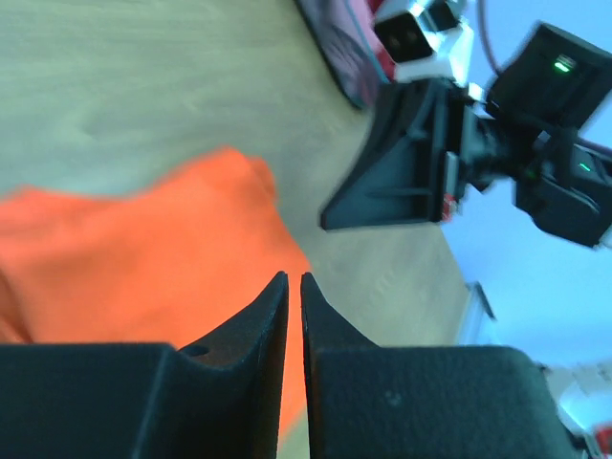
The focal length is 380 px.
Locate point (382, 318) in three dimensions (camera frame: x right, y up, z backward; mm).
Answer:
(92, -105, -468)

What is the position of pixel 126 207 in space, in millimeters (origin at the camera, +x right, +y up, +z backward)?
(-124, 18, -253)

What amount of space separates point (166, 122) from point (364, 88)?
32.4 cm

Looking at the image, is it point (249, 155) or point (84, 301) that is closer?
point (84, 301)

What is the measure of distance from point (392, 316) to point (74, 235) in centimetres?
38.1

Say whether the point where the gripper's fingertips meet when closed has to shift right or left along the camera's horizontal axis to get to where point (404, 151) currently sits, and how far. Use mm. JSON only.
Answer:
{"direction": "right", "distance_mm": 72}

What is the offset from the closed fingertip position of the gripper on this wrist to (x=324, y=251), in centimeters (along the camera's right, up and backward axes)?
(2.3, -0.2, -26.6)

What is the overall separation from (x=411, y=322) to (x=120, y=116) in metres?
0.433

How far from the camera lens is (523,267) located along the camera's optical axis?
707mm

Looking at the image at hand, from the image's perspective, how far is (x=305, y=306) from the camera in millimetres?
104

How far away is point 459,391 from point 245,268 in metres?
0.293

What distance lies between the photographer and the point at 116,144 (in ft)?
0.865

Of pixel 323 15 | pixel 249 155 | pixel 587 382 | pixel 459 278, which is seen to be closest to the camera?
pixel 249 155

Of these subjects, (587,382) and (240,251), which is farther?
(587,382)

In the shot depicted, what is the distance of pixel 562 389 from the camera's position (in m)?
0.443

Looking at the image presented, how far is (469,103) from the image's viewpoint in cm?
24.9

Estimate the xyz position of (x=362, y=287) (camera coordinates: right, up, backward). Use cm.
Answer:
(6.6, -6.3, -45.4)

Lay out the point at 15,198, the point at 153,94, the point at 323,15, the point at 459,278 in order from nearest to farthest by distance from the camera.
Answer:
the point at 15,198, the point at 153,94, the point at 323,15, the point at 459,278

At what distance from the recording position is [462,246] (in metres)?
0.744

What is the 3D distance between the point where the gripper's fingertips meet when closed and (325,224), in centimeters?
10.4

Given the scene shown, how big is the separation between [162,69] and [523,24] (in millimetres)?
569

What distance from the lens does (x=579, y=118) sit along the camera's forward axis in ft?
0.863

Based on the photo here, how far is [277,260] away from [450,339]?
402 millimetres

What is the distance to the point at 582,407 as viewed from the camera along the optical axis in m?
0.422

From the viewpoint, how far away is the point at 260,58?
1.381 feet

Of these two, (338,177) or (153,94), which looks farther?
(338,177)

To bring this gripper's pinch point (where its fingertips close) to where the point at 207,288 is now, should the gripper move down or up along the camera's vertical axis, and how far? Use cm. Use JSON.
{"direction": "down", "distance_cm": 2.4}
